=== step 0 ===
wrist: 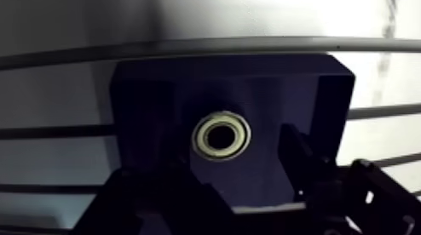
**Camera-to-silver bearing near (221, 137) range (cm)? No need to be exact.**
Somewhere near 19 centimetres.

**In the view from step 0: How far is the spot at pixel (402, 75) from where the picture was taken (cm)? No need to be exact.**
Depth: 20 centimetres.

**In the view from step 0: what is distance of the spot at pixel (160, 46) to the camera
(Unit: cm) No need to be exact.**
That's 17 centimetres.

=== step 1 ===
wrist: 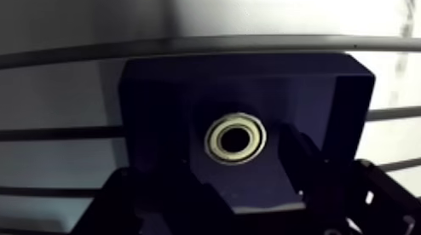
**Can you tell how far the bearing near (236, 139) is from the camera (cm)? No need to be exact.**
That's 18 centimetres.

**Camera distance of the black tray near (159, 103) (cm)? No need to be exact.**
Looks like 17 centimetres.

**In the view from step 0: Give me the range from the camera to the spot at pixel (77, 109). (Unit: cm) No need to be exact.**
About 18 centimetres from the camera.

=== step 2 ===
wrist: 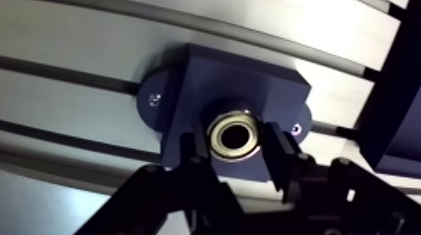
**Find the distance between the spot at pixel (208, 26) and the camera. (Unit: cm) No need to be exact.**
Approximately 19 centimetres.

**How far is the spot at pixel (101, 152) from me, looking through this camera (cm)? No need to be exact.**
Maybe 22 centimetres.

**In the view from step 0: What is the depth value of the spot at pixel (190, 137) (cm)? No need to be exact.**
Close to 19 centimetres.

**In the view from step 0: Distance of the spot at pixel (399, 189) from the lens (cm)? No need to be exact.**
It's 12 centimetres away.

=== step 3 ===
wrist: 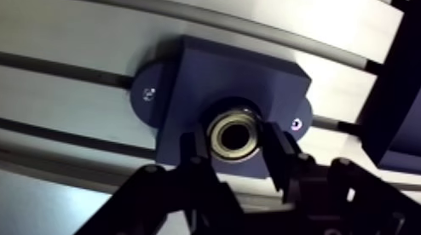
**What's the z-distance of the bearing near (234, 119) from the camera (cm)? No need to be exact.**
The bearing near (234, 119) sits about 18 centimetres away.

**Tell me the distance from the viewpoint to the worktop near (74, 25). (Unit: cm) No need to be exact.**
Approximately 17 centimetres.

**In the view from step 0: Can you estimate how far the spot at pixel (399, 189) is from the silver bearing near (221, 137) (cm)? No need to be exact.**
Somewhere around 10 centimetres.

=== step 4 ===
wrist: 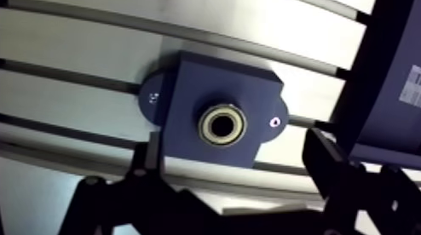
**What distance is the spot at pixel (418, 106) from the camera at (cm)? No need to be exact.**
Around 28 centimetres.

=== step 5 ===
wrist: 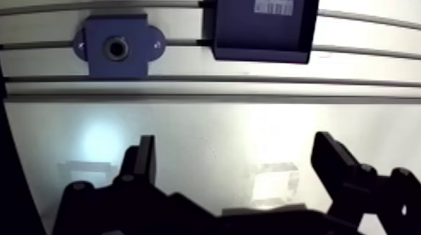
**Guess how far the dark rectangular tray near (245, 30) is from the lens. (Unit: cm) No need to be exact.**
The camera is 40 centimetres from the dark rectangular tray near (245, 30).

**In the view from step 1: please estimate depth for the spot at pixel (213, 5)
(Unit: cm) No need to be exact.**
Depth: 15 centimetres.

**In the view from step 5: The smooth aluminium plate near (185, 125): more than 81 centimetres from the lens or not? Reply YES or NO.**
NO.

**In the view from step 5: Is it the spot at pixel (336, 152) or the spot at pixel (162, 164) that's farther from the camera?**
The spot at pixel (162, 164), I'd say.

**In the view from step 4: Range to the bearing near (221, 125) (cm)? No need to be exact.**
I'd estimate 23 centimetres.

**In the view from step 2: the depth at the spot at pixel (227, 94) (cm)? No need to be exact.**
Somewhere near 18 centimetres.

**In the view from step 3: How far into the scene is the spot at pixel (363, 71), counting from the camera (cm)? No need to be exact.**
Approximately 21 centimetres.

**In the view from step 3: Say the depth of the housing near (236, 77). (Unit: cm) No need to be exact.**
About 17 centimetres.

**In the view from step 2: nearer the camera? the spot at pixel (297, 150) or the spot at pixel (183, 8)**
The spot at pixel (297, 150) is nearer the lens.

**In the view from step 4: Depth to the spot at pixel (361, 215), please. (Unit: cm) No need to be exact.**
That's 33 centimetres.

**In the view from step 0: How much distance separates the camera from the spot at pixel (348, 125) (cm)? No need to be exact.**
Approximately 21 centimetres.

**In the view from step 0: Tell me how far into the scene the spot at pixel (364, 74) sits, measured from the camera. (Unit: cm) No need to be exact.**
Somewhere near 20 centimetres.

